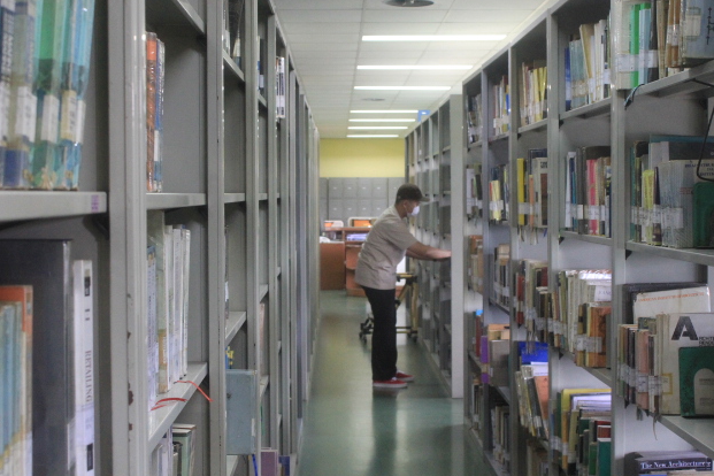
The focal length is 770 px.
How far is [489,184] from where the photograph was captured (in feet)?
14.7

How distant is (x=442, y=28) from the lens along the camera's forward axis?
735cm

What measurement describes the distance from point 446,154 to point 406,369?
206 centimetres

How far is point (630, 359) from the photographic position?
2.31 meters

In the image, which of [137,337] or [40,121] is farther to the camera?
[137,337]

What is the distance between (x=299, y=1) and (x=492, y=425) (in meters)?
3.71

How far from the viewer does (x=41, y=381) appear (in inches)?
36.2

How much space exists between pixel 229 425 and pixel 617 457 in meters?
1.27

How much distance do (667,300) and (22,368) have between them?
79.5 inches

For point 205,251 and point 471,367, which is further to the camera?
point 471,367

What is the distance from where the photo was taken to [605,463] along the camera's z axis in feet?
8.52

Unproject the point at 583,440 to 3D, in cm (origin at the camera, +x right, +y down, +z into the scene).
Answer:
(84, 75, 285)

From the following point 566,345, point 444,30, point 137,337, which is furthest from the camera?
point 444,30

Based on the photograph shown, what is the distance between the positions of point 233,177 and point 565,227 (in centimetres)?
141

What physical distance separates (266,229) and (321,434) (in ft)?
7.84

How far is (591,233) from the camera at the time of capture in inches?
109

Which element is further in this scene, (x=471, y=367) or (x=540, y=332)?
(x=471, y=367)

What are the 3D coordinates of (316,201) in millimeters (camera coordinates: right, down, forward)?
(-495, -447, 9500)

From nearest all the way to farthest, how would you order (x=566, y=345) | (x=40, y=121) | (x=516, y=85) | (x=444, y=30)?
1. (x=40, y=121)
2. (x=566, y=345)
3. (x=516, y=85)
4. (x=444, y=30)

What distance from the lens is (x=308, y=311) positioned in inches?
256

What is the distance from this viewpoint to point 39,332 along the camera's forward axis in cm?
92

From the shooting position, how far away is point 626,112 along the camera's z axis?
7.92 feet

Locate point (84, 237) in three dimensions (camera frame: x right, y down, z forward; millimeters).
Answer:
(-366, -1, 1044)
